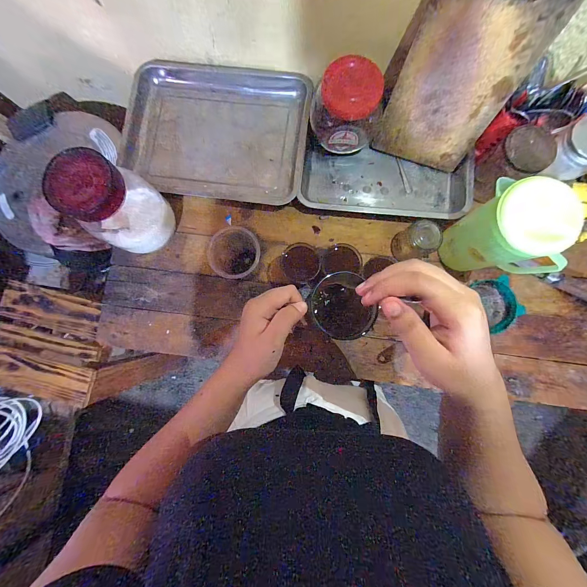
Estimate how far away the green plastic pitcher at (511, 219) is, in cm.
44.6
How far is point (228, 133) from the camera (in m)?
0.573
